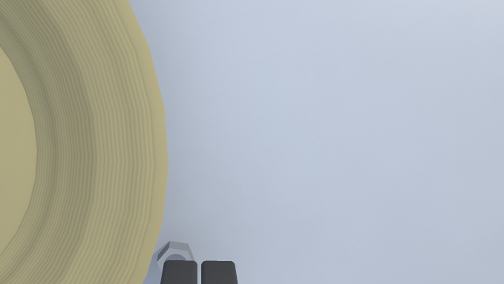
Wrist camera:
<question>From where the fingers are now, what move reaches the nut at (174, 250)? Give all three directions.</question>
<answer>left by 0.007 metres / up by 0.006 metres / forward by 0.008 metres</answer>
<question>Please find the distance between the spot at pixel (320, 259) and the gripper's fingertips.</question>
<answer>~0.039 metres</answer>
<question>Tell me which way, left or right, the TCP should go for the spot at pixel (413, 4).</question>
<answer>right</answer>
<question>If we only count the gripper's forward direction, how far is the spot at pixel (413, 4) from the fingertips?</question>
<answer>~0.011 metres</answer>
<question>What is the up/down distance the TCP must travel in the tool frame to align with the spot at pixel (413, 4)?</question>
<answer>up by 0.076 metres</answer>
